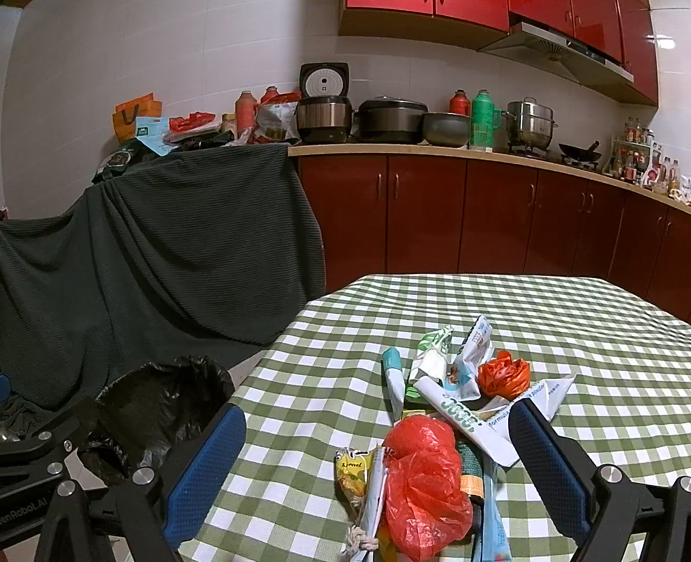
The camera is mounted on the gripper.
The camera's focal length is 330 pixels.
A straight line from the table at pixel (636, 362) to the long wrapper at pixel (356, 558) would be 14.6 inches long.
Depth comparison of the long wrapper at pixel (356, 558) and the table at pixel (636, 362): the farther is the table.
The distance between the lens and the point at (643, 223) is 47.4 inches.
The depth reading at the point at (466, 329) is 13.2 inches.
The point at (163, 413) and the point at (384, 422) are 13.6 inches apart.
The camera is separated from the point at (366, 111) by 55.6 inches.
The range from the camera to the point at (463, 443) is 7.1 inches.
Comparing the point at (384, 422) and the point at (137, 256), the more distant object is the point at (137, 256).
